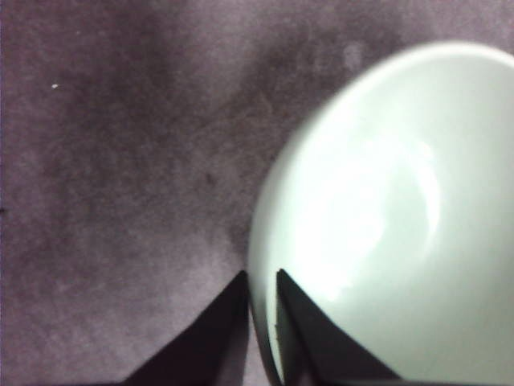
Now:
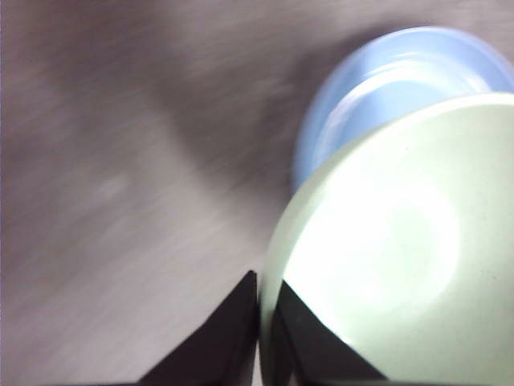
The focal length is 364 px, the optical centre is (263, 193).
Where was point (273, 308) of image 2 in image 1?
on the gripper
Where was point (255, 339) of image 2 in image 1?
on the gripper
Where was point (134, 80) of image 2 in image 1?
out of view
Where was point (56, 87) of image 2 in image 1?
out of view
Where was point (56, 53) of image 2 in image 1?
out of view
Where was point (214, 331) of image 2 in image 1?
on the gripper
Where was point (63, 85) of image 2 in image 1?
out of view
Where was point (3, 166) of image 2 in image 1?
out of view
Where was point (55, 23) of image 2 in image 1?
out of view
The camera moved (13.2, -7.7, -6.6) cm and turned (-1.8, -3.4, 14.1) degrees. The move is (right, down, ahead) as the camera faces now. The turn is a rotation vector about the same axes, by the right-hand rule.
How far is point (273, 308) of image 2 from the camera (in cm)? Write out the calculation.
In image 1: it moves with the camera, so can't triangulate
Depth by eye ≈ 9.2 cm
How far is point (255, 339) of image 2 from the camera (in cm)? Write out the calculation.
In image 1: it moves with the camera, so can't triangulate
Depth by eye ≈ 10.8 cm
